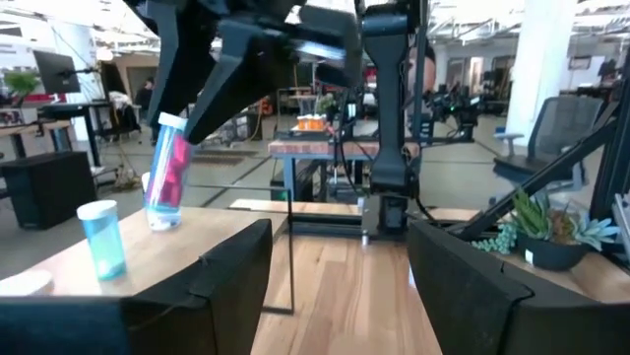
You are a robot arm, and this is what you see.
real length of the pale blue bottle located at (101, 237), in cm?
About 6.8 cm.
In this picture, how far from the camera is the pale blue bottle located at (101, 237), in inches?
About 10.3 in.
